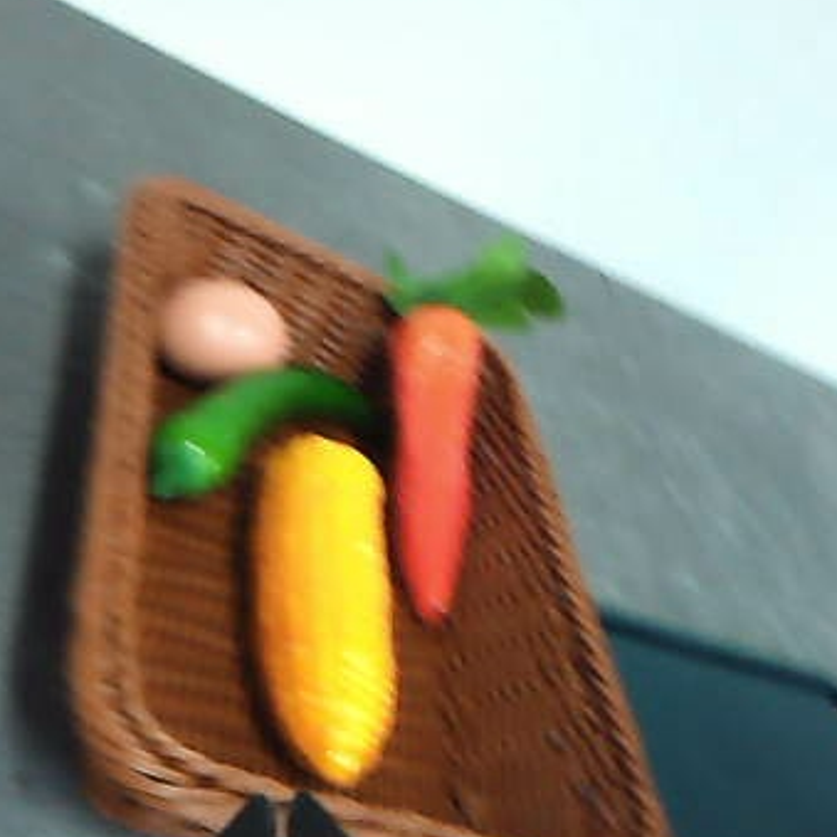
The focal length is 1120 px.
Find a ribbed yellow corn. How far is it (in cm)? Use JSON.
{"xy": [319, 603], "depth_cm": 35.5}
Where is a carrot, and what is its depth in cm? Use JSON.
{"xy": [435, 450], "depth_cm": 46.0}
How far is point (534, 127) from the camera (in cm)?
78.5
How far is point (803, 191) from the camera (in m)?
0.854
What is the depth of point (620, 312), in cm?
84.0
